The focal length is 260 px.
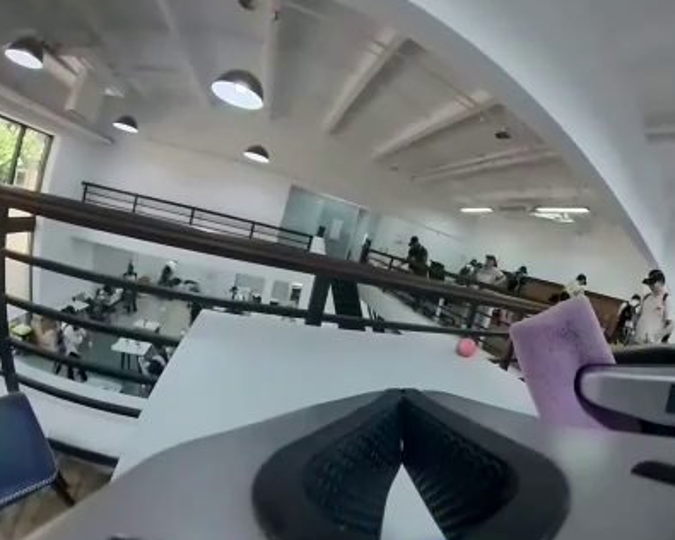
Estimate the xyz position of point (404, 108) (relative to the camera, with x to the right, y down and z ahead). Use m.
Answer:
(1.160, -3.126, 4.357)

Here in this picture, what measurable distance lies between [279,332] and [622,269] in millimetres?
6201

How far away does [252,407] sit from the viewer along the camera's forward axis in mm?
446

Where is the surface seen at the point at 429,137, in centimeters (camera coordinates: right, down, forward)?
(184.4, -282.4, 482.3)

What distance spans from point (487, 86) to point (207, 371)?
1877mm

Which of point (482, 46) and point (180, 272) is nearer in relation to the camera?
point (482, 46)

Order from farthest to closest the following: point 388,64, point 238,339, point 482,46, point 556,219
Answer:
1. point 556,219
2. point 388,64
3. point 482,46
4. point 238,339

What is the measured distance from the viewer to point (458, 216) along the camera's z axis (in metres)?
6.886

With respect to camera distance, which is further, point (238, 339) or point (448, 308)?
point (448, 308)

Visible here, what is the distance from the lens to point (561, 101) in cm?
118.6

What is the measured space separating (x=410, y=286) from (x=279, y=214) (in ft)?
19.048

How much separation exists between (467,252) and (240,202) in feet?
19.527

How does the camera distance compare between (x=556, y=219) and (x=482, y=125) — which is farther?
(x=556, y=219)

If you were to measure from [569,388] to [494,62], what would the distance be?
1637 millimetres

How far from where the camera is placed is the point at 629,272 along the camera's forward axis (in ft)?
10.048

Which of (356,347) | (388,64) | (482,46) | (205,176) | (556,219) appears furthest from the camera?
(205,176)

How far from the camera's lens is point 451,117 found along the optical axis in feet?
12.507

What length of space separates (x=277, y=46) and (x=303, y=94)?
138.4cm

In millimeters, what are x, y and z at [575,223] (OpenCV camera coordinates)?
(5176, -1062, 4153)

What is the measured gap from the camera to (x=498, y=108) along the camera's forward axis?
10.090 ft

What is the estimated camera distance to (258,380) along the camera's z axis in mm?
536

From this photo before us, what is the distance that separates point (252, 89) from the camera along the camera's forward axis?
219.1 centimetres

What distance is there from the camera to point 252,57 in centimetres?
368.6
